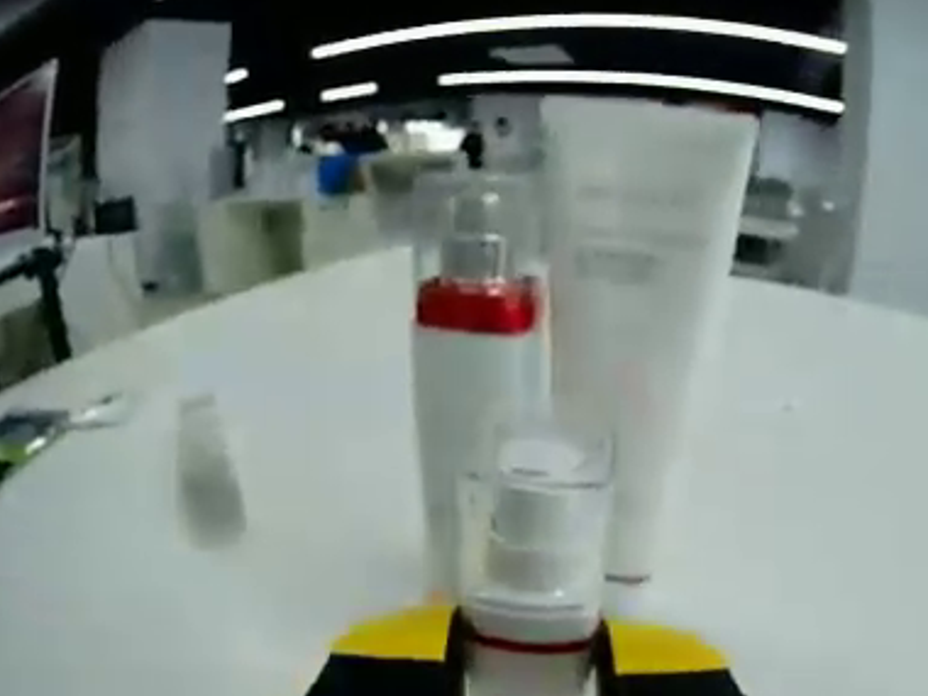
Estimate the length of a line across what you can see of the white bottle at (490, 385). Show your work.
Real size ≈ 4.2 cm
Opposite edges: (413, 385), (545, 385)
Size in the image = 545 - 413 = 132 px
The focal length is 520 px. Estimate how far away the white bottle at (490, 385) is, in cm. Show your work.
Distance from the camera = focal length × real size / size in the image = 520 × 4.2 / 132 = 16.5 cm
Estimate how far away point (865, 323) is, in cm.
68.0
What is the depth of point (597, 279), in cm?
14.0
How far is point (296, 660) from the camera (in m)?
0.161
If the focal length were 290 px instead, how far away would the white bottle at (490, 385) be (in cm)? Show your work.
Distance from the camera = focal length × real size / size in the image = 290 × 4.2 / 132 = 9.2 cm
